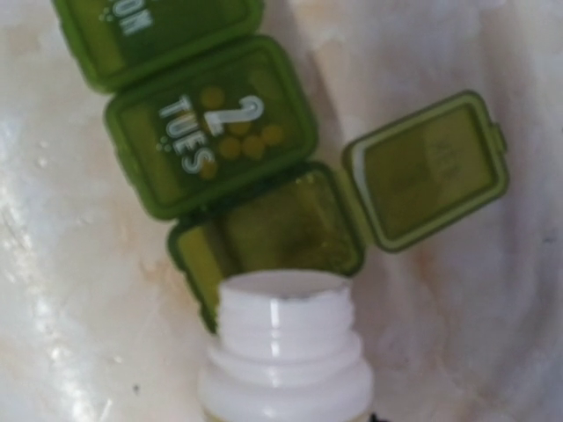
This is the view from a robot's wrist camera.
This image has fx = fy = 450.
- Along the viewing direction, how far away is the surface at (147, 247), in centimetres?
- The depth of the surface at (147, 247) is 11.4 cm.
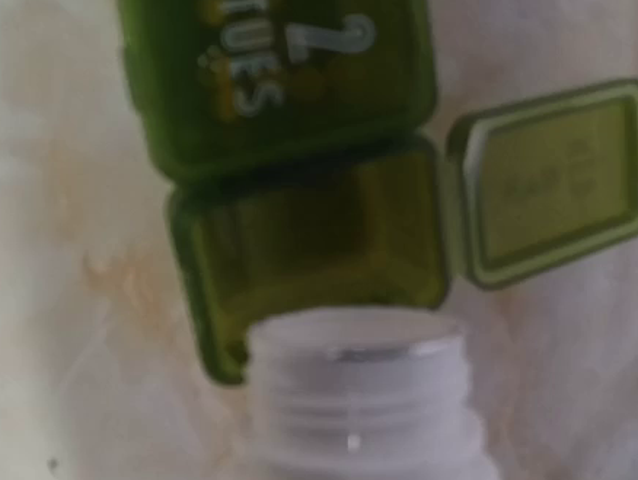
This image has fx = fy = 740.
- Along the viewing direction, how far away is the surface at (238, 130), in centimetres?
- The depth of the surface at (238, 130) is 9.3 cm.
